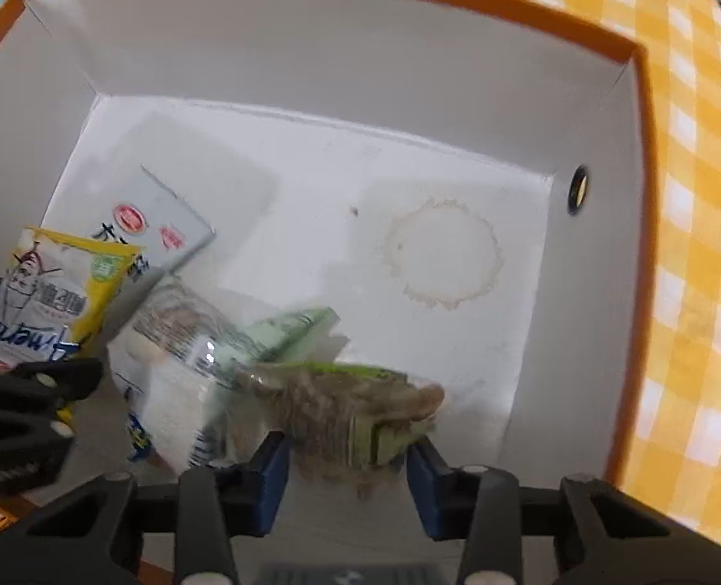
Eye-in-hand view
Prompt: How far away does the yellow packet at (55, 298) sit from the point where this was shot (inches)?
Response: 6.9in

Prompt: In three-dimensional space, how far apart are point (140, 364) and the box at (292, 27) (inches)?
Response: 5.9in

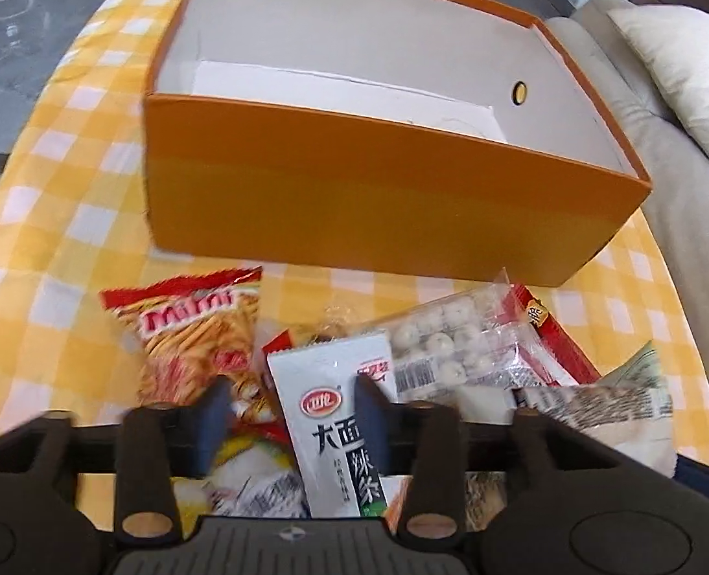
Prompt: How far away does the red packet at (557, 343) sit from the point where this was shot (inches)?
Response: 10.6in

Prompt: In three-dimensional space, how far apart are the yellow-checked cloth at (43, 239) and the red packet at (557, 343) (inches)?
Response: 12.2in

